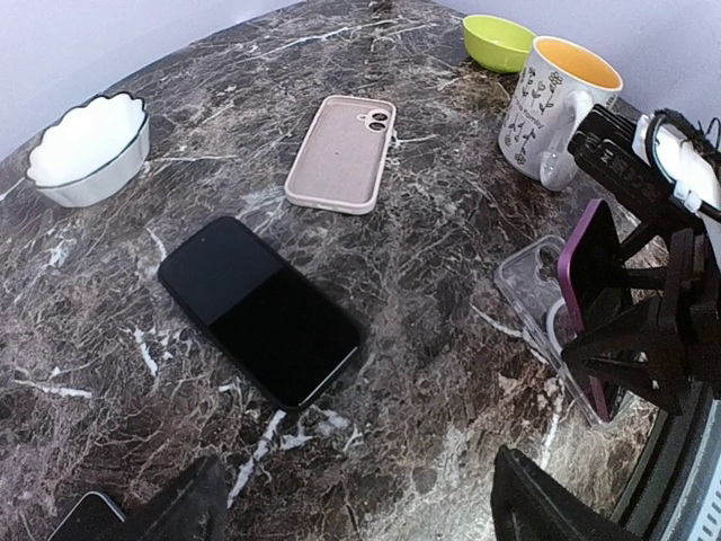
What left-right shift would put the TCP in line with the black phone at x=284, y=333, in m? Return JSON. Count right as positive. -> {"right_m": -0.046}
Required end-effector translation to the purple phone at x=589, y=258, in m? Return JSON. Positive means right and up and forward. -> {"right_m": 0.129, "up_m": 0.018, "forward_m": 0.112}
